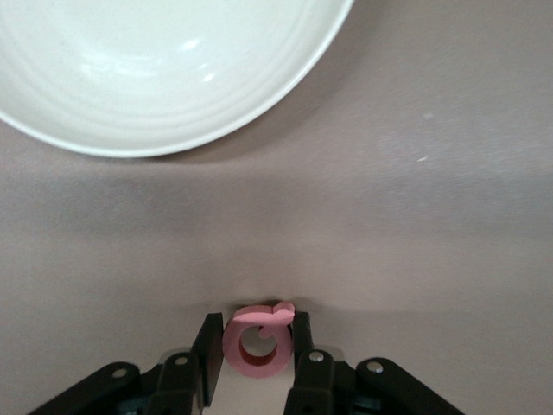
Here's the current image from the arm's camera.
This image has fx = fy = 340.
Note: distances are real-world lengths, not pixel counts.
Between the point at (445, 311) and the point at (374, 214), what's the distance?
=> 6.0cm
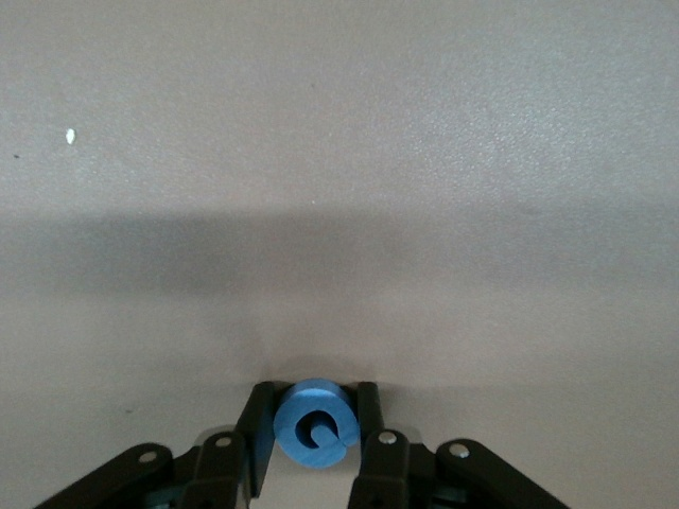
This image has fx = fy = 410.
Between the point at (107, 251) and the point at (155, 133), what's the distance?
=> 4.7cm
